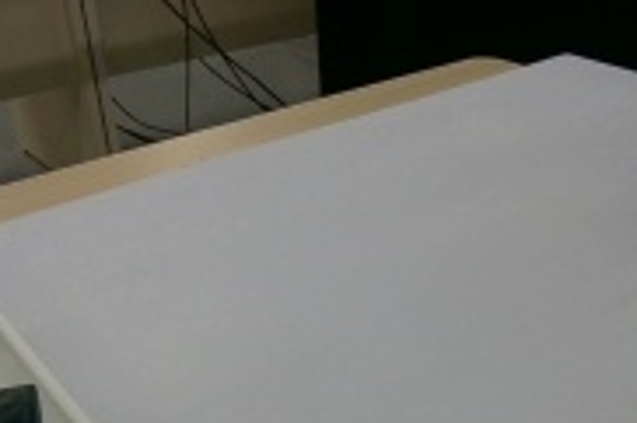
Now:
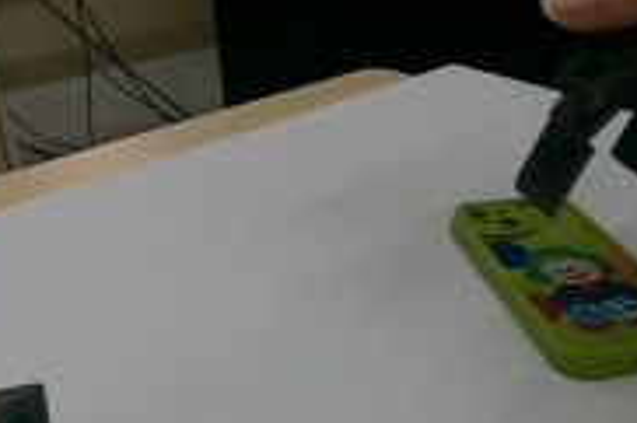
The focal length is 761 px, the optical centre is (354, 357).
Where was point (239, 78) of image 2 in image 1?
[336, 67]
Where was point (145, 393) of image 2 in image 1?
[271, 365]
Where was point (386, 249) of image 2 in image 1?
[504, 236]
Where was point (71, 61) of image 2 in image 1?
[173, 47]
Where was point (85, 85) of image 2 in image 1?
[184, 71]
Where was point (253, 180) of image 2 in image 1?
[368, 163]
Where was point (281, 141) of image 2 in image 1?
[395, 126]
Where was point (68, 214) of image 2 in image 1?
[190, 191]
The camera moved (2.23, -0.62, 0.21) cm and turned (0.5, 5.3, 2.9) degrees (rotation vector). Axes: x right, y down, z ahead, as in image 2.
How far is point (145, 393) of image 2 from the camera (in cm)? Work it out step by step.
In image 1: (271, 365)
Lens distortion: small
Corrected for the turn = (271, 365) rotated by (-0.5, -5.3, -2.9) degrees = (200, 378)
Disparity in x = 200 - 145 = 55 px
Pixels from centre = 200 - 354 = -154 px
Depth = (focal length * move right - pixels from centre * move ahead) / disparity = (761 * 2.23 - (-154) * 0.21) / 55 = (1697.03 - (-32.34)) / 55 = 1729.37 / 55 = 31.4 cm
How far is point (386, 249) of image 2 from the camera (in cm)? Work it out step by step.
In image 1: (504, 236)
Lens distortion: small
Corrected for the turn = (504, 236) rotated by (-0.5, -5.3, -2.9) degrees = (426, 239)
Disparity in x = 426 - 386 = 40 px
Pixels from centre = 426 - 354 = 72 px
Depth = (focal length * move right - pixels from centre * move ahead) / disparity = (761 * 2.23 - 72 * 0.21) / 40 = (1697.03 - 15.12) / 40 = 1681.91 / 40 = 42.0 cm
